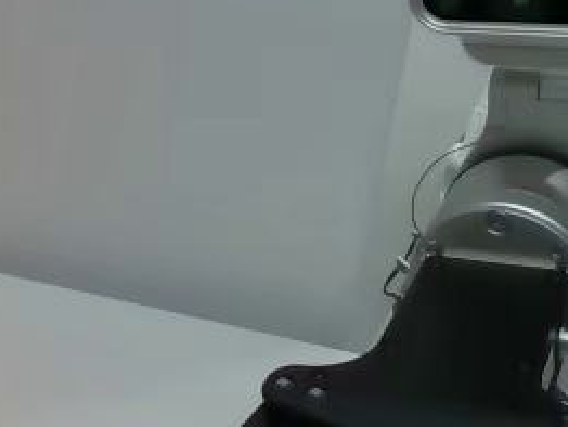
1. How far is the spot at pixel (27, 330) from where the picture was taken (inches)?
That's 28.3 in.
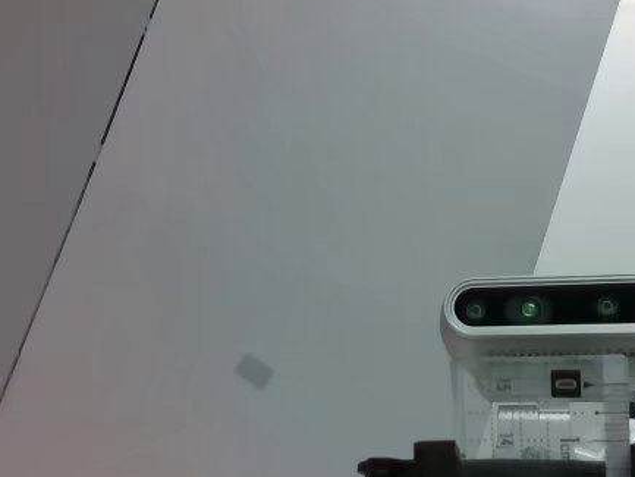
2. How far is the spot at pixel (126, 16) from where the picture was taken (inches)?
That's 31.4 in.
